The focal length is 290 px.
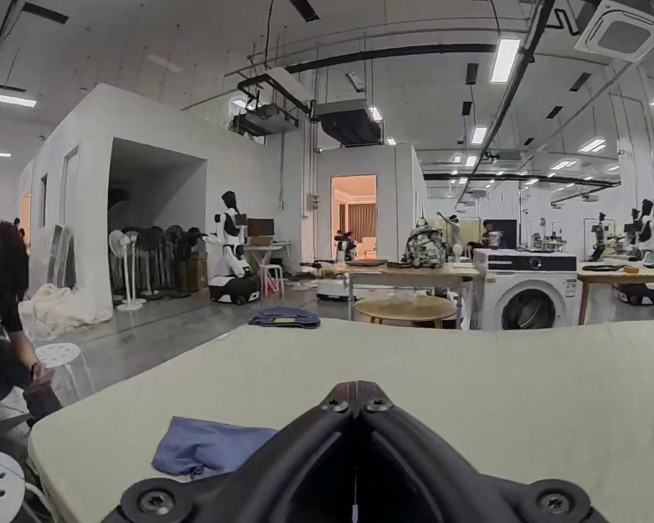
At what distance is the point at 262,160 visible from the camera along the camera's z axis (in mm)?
6300

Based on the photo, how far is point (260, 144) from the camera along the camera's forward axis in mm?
6180

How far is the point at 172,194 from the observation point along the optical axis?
16.930 feet

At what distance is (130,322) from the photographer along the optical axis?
2.839m

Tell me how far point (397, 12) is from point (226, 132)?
4.091 meters

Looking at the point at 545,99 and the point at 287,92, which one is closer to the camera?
the point at 287,92

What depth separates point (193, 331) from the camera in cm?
271.1

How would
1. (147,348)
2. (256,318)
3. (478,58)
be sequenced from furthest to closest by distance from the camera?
1. (478,58)
2. (147,348)
3. (256,318)

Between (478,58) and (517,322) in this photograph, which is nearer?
(517,322)

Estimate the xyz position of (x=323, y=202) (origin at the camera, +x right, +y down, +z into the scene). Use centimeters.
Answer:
(-8.4, -144.7, 692.9)

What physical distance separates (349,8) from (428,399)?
6123mm

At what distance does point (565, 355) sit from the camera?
2.258ft

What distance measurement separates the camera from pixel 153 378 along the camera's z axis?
644 mm

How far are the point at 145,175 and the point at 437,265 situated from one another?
6136mm

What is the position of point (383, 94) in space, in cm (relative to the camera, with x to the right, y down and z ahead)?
(158.1, -491.3, 742.4)

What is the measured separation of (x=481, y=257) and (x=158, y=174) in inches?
239.21

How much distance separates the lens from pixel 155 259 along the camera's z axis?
173.84 inches

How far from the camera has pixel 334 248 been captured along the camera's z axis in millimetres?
6927

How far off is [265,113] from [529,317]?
18.569ft

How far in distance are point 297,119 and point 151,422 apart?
22.220 ft

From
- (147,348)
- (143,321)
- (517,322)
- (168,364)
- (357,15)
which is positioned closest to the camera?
(168,364)

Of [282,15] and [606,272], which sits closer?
[606,272]

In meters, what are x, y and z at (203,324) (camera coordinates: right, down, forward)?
(-1.351, 0.688, 2.931)
